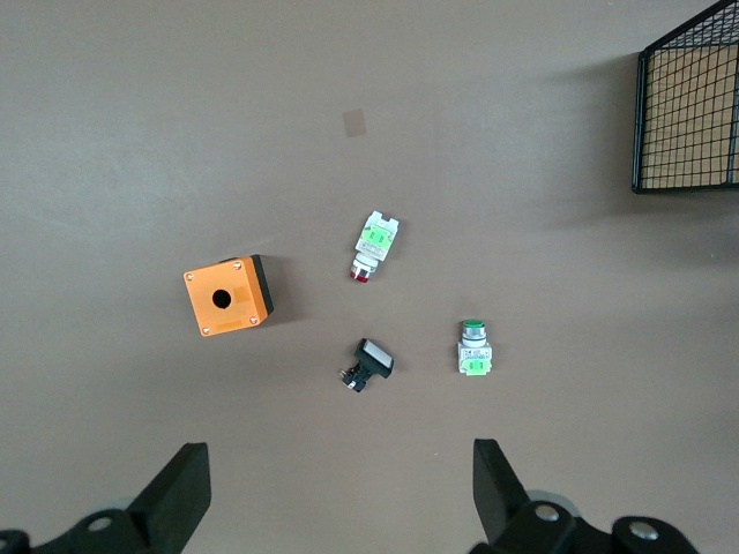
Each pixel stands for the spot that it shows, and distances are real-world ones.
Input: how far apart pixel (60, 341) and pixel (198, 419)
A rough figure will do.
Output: 21 cm
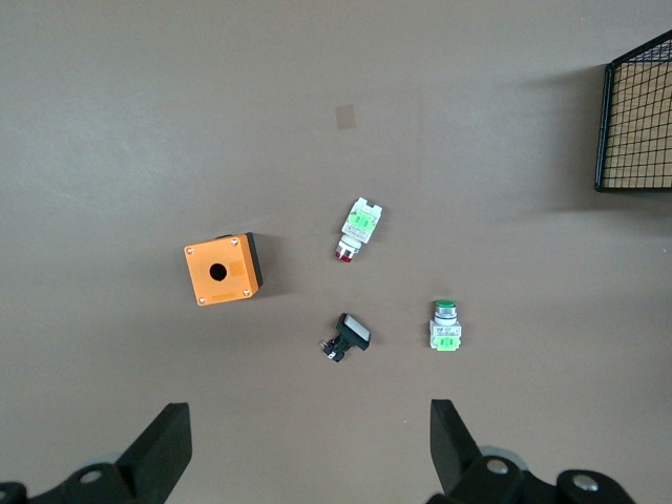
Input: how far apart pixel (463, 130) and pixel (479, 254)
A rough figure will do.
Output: 16 cm
